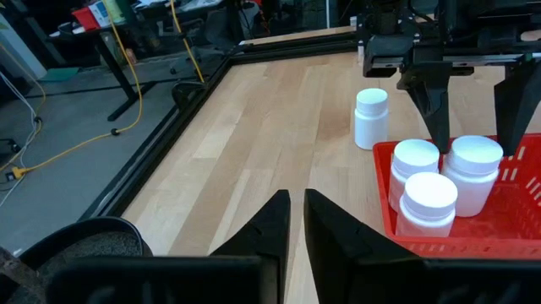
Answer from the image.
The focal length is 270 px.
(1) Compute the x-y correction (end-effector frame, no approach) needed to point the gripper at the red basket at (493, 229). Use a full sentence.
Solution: The sideways and vertical offset from the gripper's axis to the red basket at (493, 229) is 181 mm to the right and 87 mm down.
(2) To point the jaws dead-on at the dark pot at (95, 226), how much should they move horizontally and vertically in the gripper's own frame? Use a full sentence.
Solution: To line the gripper up with the dark pot, it should move 153 mm to the left and 73 mm down.
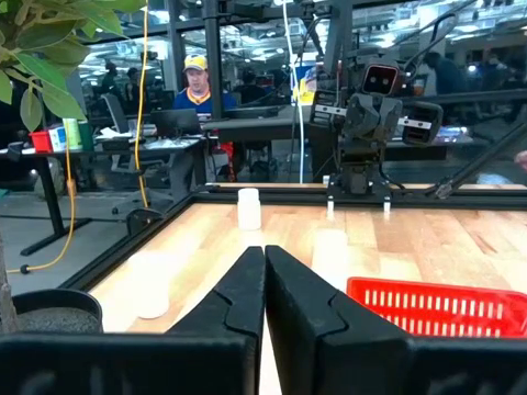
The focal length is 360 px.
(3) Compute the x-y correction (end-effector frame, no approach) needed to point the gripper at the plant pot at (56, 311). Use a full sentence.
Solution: The sideways and vertical offset from the gripper's axis to the plant pot is 147 mm to the left and 127 mm down.
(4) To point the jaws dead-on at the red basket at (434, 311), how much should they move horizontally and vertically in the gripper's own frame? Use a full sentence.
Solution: To line the gripper up with the red basket at (434, 311), it should move 188 mm to the right and 156 mm down.
